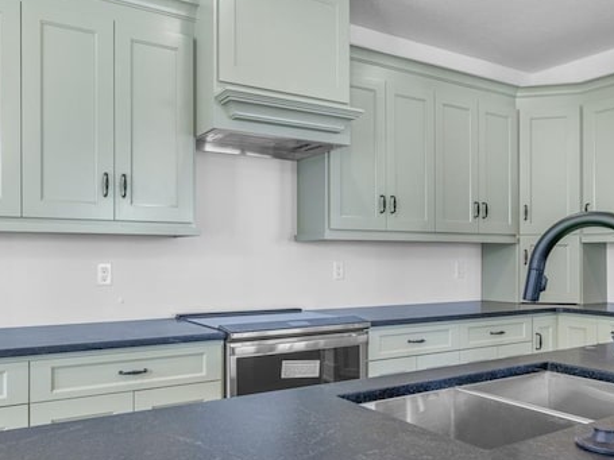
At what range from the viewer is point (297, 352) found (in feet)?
8.41

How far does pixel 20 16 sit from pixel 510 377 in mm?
2263

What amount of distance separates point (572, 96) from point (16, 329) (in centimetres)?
370

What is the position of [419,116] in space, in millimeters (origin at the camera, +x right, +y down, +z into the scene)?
(697, -706, 3557)

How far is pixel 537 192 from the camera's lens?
4.01 m

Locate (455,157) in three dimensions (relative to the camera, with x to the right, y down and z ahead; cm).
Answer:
(97, -47, 372)

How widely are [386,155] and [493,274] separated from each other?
4.68 ft

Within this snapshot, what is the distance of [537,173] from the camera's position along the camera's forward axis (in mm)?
4009

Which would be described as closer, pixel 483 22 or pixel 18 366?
pixel 18 366

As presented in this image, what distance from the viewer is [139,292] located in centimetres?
285

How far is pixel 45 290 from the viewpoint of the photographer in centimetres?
261

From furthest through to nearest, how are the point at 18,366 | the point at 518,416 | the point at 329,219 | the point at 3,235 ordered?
the point at 329,219 > the point at 3,235 > the point at 18,366 > the point at 518,416

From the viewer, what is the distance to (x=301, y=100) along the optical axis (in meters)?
2.75

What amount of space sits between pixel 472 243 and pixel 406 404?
9.88ft

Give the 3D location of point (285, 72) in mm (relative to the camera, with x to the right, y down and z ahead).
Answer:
(-104, -757, 2730)

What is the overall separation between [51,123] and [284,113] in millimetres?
1029

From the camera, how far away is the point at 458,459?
2.78 ft

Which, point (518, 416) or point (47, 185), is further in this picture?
point (47, 185)

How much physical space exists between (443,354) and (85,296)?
1937 mm

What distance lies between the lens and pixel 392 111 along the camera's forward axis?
11.3 feet

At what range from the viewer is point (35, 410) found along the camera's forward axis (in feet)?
6.63

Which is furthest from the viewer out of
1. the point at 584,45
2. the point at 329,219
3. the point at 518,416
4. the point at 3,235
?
the point at 584,45

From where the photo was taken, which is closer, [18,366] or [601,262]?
[18,366]
